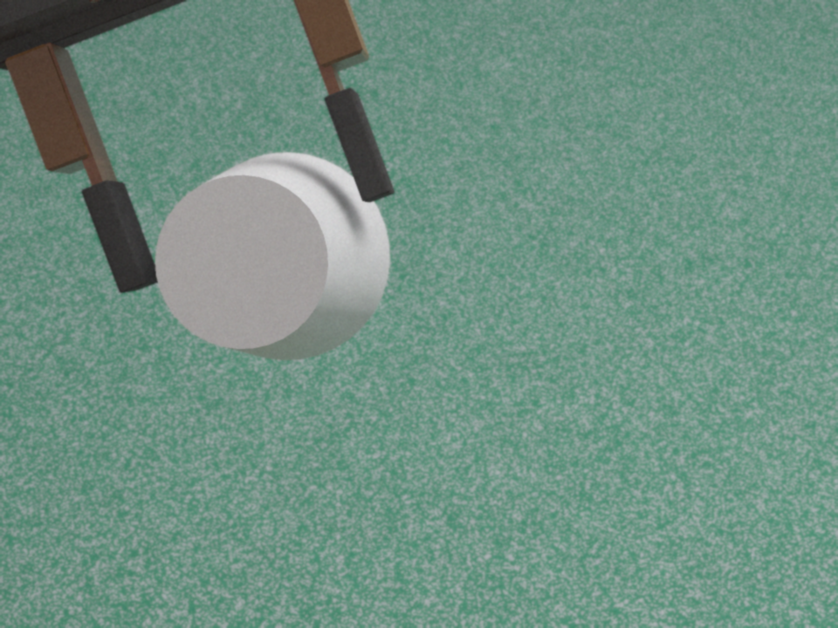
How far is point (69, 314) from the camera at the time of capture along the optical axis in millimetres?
2239

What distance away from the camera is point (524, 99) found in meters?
2.665

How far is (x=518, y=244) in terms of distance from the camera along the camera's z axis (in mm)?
2369

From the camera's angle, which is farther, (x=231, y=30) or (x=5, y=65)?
(x=231, y=30)

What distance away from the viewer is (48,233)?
2.379 m

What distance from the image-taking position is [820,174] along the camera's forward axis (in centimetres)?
251.2

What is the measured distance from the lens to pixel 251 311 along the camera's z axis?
51.4cm

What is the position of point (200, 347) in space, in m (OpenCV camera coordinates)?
(-0.267, 0.041, 2.189)

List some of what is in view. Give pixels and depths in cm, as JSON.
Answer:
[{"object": "cup", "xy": [274, 257], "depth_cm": 51.2}]

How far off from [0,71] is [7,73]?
0.49 inches

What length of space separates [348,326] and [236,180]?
0.091 m

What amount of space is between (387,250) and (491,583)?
1310 mm

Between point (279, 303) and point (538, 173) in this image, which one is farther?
point (538, 173)

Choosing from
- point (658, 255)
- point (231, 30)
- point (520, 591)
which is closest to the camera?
point (520, 591)

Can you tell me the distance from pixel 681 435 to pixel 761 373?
15.8 cm

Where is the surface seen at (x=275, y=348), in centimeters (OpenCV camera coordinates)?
(-4.3, 1.0, 53.4)

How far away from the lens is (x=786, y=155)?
2549mm

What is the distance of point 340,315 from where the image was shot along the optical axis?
1.831 feet
